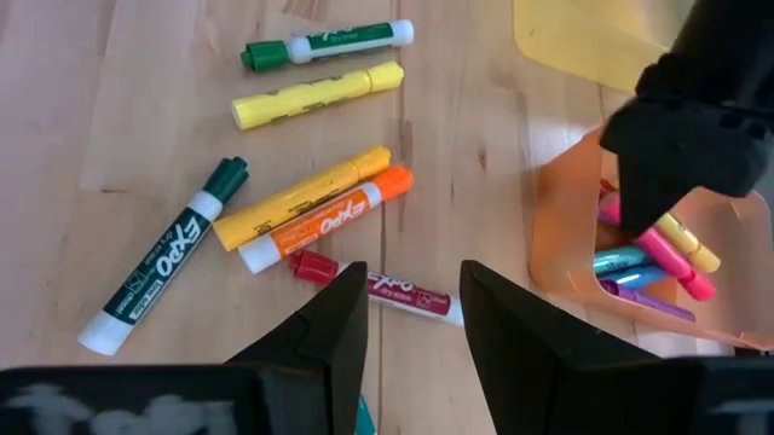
Q: Jaw opening for the green marker @ x=105, y=332? In cm, please.
A: 1.7
Q: Which would the camera see as farther away: the orange marker @ x=275, y=245 or the yellow bin @ x=598, y=38?
A: yellow bin
Q: Who's closer to the camera, the red marker @ x=396, y=294 or the orange bin @ x=729, y=221?
A: red marker
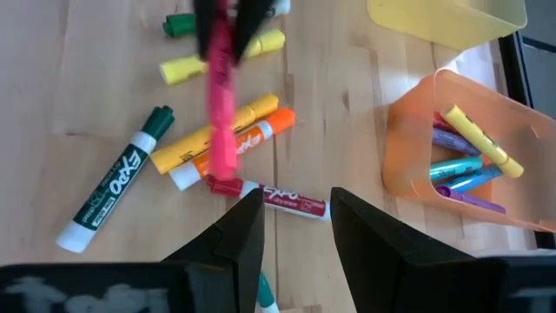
Q: Which would the camera see as farther away: the green marker @ x=80, y=230 or the yellow bin @ x=458, y=24?
A: yellow bin
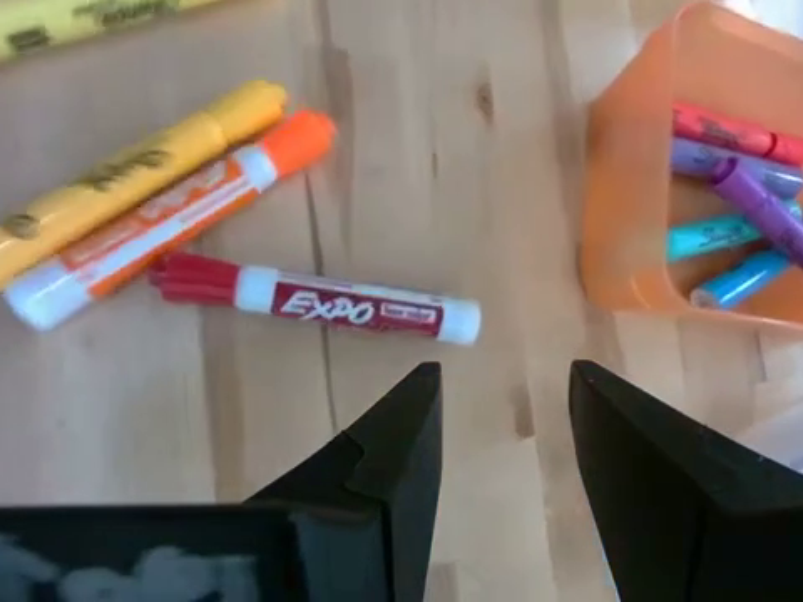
Q: Which would the camera see as farther away: the orange bin or the red marker @ x=194, y=278?
A: orange bin
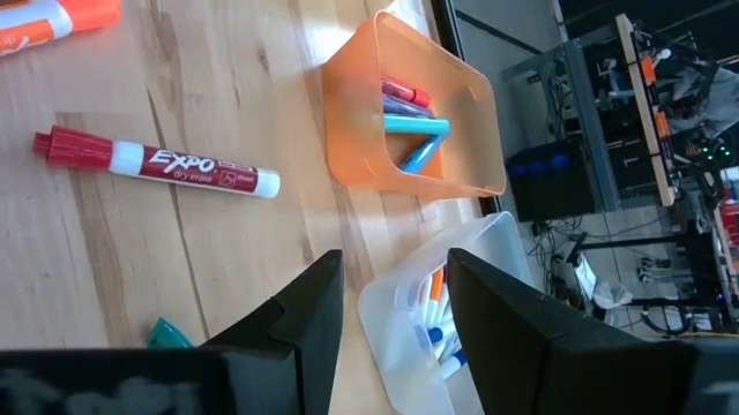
Q: Which would the camera see as farther away: the orange bin or the red marker @ x=73, y=149?
A: orange bin
